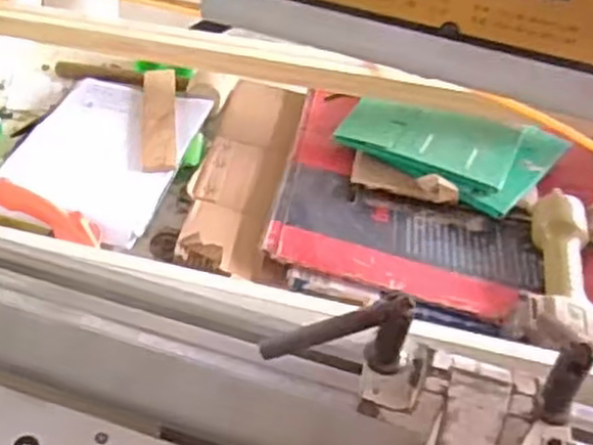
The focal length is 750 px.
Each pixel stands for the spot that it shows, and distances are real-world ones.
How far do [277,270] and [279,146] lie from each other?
25.2 centimetres

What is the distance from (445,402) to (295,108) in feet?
2.25

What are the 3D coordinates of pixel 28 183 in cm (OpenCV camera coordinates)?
(-34.1, -4.9, 91.8)

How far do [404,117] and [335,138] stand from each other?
97 millimetres

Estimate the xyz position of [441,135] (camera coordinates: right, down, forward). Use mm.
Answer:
(189, -118, 1052)

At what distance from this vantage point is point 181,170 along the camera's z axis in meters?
1.00

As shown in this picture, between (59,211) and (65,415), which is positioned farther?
(59,211)

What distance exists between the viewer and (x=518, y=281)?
939 millimetres

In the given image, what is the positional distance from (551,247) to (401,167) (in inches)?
7.95

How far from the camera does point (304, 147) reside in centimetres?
105.0

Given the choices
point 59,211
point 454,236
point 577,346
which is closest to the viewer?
point 577,346

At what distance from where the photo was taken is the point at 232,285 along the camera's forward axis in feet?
2.75

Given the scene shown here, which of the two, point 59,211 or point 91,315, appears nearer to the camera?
point 91,315

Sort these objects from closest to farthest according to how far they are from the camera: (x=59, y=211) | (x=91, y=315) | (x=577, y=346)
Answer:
(x=577, y=346) < (x=91, y=315) < (x=59, y=211)

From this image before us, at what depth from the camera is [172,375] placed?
2.385ft

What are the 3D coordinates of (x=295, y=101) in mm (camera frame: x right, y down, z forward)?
(-4, -187, 1169)

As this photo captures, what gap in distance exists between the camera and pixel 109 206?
91.3 centimetres

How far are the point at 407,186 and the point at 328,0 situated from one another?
1.438 ft

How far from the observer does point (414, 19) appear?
578mm

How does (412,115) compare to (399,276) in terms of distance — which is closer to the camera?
(399,276)

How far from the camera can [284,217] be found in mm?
936

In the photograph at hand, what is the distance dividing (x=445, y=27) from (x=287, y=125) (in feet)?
1.84

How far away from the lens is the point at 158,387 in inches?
28.64
